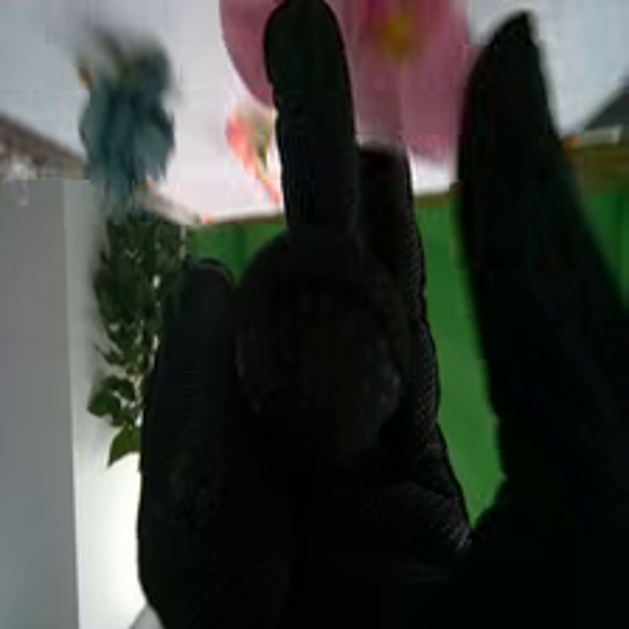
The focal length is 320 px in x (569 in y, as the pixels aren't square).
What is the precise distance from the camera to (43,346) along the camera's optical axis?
2.236 metres

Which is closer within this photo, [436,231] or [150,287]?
[436,231]

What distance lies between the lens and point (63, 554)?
221.0cm

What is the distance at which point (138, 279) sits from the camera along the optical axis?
2.555 m

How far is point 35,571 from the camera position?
2.209m

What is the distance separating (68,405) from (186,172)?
104.40 inches

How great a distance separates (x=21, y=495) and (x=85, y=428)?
1.488 ft

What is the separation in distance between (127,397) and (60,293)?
2.046 ft

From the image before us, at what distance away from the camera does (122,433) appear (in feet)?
8.189

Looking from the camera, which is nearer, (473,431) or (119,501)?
(473,431)

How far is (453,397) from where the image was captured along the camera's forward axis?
1111mm

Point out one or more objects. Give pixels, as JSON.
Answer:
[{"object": "blue flower", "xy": [127, 127]}]

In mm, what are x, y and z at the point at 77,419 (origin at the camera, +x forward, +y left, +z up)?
(2286, 1749, -441)

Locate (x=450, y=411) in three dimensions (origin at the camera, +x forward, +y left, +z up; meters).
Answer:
(1.115, -0.468, -0.197)

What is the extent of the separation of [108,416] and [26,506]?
0.567 metres

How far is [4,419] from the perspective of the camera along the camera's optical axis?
7.307 ft

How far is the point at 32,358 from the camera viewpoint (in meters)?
2.233
